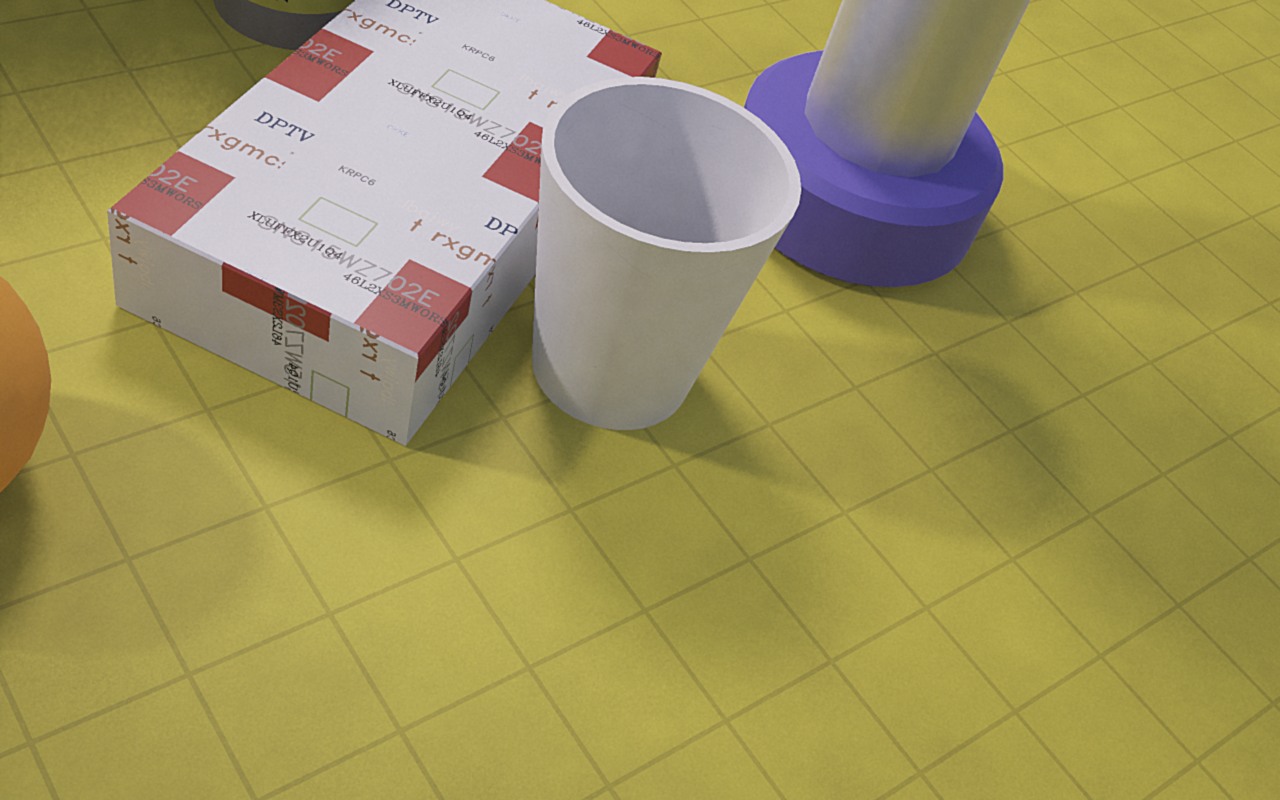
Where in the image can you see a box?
(366, 201)

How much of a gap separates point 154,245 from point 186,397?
0.041 metres

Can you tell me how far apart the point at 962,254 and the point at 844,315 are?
5.1cm

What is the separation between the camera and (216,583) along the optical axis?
335mm

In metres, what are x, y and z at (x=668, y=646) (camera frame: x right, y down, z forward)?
(0.007, 0.062, 0.351)

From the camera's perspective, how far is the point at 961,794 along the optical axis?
1.118 feet

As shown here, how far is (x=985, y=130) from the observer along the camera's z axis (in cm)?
47.1

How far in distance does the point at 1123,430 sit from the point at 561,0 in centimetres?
26.1

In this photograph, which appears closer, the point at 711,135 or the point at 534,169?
the point at 711,135

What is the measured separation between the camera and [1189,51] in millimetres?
610

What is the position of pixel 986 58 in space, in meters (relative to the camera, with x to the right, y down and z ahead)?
(0.104, -0.102, 0.415)

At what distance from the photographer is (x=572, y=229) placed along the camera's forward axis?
1.112ft

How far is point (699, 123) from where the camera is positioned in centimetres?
37.7

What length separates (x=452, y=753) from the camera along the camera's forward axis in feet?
1.047

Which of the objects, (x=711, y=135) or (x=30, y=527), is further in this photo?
(x=711, y=135)

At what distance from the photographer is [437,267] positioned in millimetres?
369

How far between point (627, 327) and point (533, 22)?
146 mm

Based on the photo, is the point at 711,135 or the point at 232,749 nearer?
the point at 232,749
